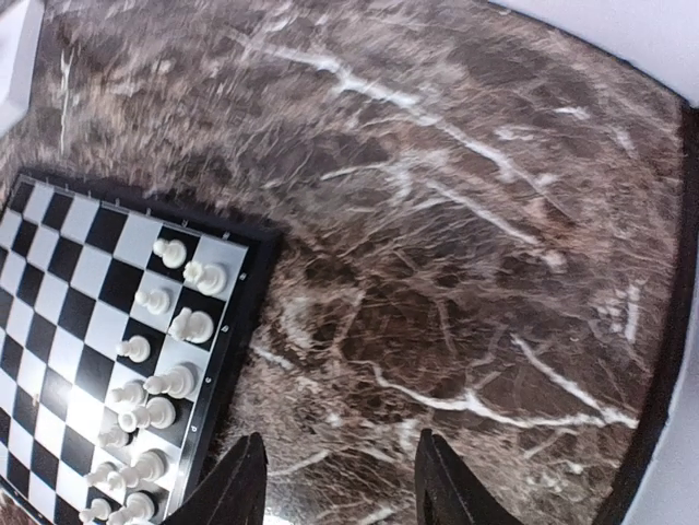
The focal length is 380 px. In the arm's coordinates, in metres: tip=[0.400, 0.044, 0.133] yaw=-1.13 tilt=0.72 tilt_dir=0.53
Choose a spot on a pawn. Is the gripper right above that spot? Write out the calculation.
Pawn: at (134, 349)
Where the gripper would land: (357, 408)
Error right in the image ≈ -0.130 m
Error up in the image ≈ 0.028 m
Image right, in the arm's axes = (cos(yaw), sin(yaw)) = (cos(-1.13), sin(-1.13)) = (0.427, -0.904)
Image up, in the arm's axes = (-sin(yaw), cos(yaw)) = (0.904, 0.427)
Move = error right × image right + error up × image up = -0.130 × (0.427, -0.904) + 0.028 × (0.904, 0.427) = (-0.030, 0.129) m
Goal = tip + move = (0.400, 0.044) + (-0.030, 0.129) = (0.370, 0.173) m
Length of the move = √((-0.030)² + 0.129²) = 0.132 m
Lined up (within 0.02 m)? 0.132 ≥ 0.02, so no
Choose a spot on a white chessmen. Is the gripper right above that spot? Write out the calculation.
White chessmen: at (170, 251)
Where the gripper would land: (357, 408)
Error right in the image ≈ -0.110 m
Error up in the image ≈ 0.088 m
Image right, in the arm's axes = (cos(yaw), sin(yaw)) = (cos(-1.13), sin(-1.13)) = (0.427, -0.904)
Image up, in the arm's axes = (-sin(yaw), cos(yaw)) = (0.904, 0.427)
Move = error right × image right + error up × image up = -0.110 × (0.427, -0.904) + 0.088 × (0.904, 0.427) = (0.033, 0.137) m
Goal = tip + move = (0.400, 0.044) + (0.033, 0.137) = (0.433, 0.181) m
Length of the move = √(0.033² + 0.137²) = 0.141 m
Lined up (within 0.02 m)? 0.141 ≥ 0.02, so no
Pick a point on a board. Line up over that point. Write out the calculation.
Board: at (76, 240)
Where the gripper would land: (357, 408)
Error right in the image ≈ -0.204 m
Error up in the image ≈ 0.104 m
Image right, in the arm's axes = (cos(yaw), sin(yaw)) = (cos(-1.13), sin(-1.13)) = (0.427, -0.904)
Image up, in the arm's axes = (-sin(yaw), cos(yaw)) = (0.904, 0.427)
Move = error right × image right + error up × image up = -0.204 × (0.427, -0.904) + 0.104 × (0.904, 0.427) = (0.007, 0.229) m
Goal = tip + move = (0.400, 0.044) + (0.007, 0.229) = (0.407, 0.273) m
Length of the move = √(0.007² + 0.229²) = 0.229 m
Already lined up (within 0.02 m)? 0.229 ≥ 0.02, so no
